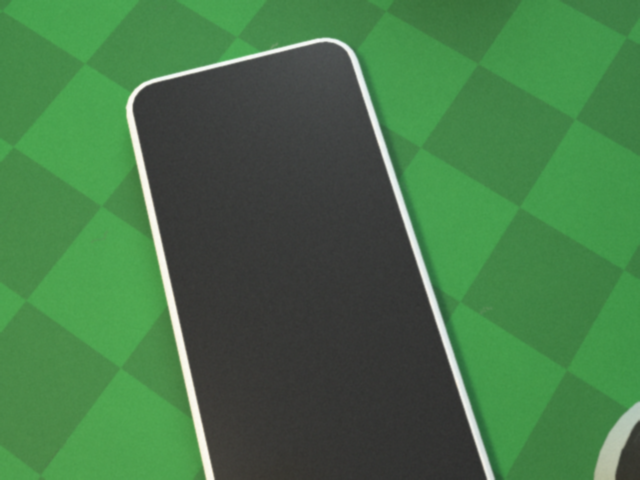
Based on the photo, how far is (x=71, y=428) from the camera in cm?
20.3

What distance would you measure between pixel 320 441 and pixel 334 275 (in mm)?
45

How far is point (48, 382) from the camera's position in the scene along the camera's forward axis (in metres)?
0.21

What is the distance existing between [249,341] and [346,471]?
4.3 cm

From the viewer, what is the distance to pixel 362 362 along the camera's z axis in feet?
0.66

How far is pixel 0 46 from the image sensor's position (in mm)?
238

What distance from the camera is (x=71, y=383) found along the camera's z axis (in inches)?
8.14

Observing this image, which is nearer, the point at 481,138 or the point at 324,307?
the point at 324,307

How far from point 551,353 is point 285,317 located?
76 millimetres

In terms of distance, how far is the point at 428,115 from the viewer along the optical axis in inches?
9.05

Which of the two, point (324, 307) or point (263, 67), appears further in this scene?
point (263, 67)

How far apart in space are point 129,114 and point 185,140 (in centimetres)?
2.0

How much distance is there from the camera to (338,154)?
0.22m

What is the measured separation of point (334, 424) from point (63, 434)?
7.5cm

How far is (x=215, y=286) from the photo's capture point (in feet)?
0.68

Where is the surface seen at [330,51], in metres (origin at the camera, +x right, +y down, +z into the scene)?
(0.003, -0.058, 0.227)

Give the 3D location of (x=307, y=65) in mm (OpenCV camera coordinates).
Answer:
(-4, -53, 226)

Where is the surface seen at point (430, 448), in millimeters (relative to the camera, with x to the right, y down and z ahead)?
(29, 54, 193)

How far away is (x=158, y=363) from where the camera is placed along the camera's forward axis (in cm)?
20.8

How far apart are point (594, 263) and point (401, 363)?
66mm
